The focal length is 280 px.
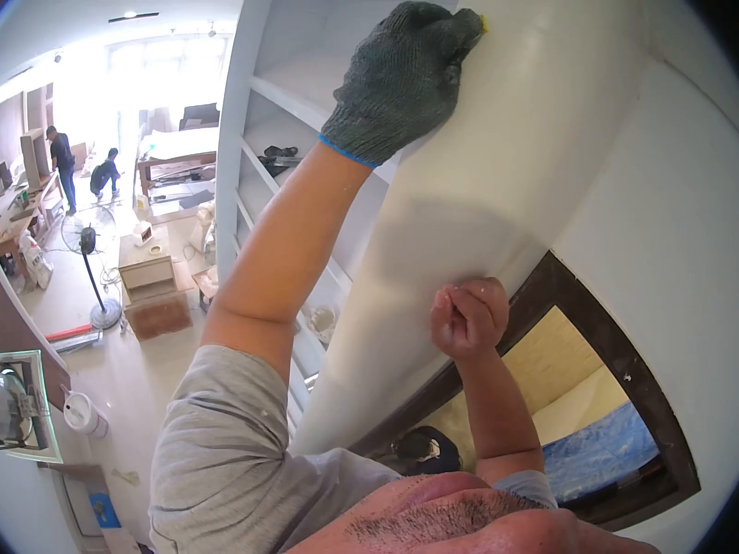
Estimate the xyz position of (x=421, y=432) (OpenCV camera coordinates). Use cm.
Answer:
(36.3, 103.9, 167.8)

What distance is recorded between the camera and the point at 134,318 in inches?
65.77

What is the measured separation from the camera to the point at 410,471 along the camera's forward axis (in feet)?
5.207

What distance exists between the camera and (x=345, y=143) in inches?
8.15

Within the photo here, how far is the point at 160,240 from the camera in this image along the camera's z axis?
158.6cm

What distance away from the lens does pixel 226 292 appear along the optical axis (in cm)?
25.8

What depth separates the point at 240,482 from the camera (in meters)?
0.142

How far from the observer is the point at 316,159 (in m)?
0.228

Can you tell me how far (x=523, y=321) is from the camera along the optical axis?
1.876 feet

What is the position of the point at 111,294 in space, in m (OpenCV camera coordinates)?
(-2.368, 0.155, 1.792)

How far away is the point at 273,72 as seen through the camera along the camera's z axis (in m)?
0.701

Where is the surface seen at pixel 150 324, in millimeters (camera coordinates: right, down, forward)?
(-1782, 392, 1786)
